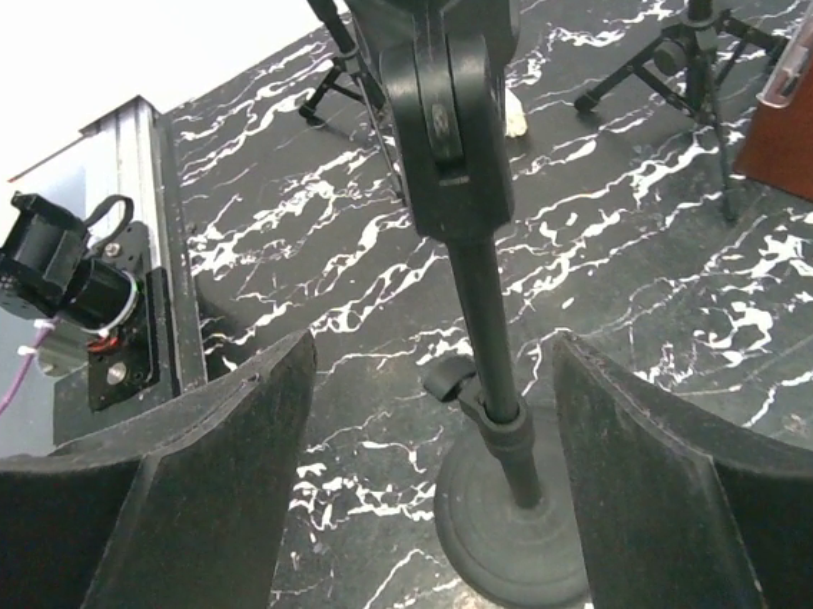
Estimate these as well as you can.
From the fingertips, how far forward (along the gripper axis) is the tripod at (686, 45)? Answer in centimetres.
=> Approx. 25.7 cm.
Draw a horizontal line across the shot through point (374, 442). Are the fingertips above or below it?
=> The fingertips appear above point (374, 442) in the shot.
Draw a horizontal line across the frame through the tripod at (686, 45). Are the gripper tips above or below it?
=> In the frame, the gripper tips are below the tripod at (686, 45).
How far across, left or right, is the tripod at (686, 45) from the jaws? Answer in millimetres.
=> 159 mm right, approximately.
